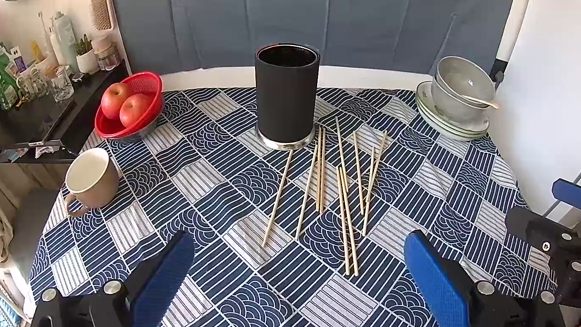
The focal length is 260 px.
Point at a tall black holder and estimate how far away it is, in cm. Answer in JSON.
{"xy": [287, 98], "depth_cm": 41.1}
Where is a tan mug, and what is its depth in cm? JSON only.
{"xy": [89, 176], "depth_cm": 35.5}
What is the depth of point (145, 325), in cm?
6.3
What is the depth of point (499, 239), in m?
0.35
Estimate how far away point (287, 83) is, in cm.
39.1
